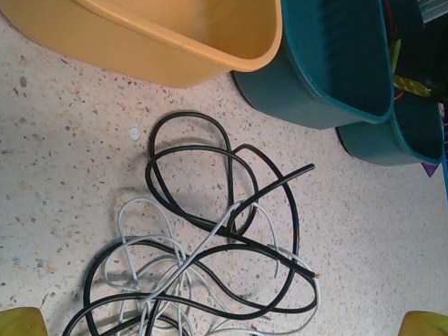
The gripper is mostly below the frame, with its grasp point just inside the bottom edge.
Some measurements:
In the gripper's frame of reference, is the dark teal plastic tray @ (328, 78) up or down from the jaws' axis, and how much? up by 1.7 centimetres
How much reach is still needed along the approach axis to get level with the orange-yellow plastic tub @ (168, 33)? 10.4 centimetres
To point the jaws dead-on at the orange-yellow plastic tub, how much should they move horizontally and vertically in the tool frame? left by 2.4 centimetres, up by 6.7 centimetres
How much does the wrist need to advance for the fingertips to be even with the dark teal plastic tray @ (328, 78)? 32.0 centimetres
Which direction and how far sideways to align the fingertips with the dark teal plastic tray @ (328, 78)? right by 11.0 centimetres
